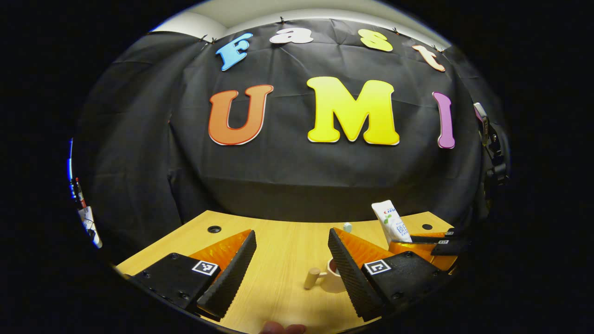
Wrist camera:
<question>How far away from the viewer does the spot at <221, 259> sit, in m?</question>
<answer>Maybe 0.079m.</answer>
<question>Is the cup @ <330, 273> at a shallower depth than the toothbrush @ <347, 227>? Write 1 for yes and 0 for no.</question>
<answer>1</answer>
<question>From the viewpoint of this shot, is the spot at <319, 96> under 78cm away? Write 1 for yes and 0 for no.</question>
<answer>1</answer>
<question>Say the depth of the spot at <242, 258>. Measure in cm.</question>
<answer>The depth is 9.4cm.</answer>
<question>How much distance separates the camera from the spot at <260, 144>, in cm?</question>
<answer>It's about 51.5cm away.</answer>
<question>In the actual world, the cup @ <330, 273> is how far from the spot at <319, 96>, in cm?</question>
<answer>They're about 57.7cm apart.</answer>
